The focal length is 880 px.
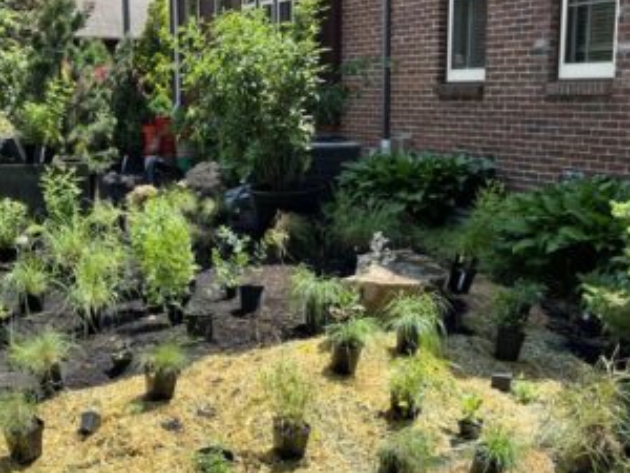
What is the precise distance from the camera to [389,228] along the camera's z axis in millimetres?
8003

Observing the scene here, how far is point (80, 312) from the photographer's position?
5800 millimetres

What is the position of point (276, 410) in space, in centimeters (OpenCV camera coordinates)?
(-18, 83, 416)

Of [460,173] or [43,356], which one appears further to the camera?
[460,173]

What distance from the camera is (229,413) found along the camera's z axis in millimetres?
4434

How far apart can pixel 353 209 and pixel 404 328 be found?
137 inches

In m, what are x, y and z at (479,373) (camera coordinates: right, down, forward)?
(0.96, 0.80, 5.13)

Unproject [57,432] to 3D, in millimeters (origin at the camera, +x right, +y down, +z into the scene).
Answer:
(-1266, 962, 4313)

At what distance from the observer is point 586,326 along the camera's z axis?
19.9 ft

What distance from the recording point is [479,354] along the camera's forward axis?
17.9 ft

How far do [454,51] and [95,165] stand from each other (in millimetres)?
4460

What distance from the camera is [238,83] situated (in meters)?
8.56

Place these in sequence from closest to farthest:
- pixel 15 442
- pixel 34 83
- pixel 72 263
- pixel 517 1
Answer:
pixel 15 442 < pixel 72 263 < pixel 517 1 < pixel 34 83

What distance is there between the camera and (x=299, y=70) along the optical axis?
8681 mm

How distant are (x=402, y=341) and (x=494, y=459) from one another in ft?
4.82

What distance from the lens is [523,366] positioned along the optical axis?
531 centimetres

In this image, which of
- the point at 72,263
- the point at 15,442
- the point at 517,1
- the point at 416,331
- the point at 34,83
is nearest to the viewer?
the point at 15,442

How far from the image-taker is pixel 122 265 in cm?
617

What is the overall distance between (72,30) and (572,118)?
23.8ft

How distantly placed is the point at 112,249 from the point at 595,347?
134 inches

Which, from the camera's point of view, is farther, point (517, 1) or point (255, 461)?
point (517, 1)

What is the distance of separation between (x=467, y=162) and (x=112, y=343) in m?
4.88

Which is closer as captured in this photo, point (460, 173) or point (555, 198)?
point (555, 198)
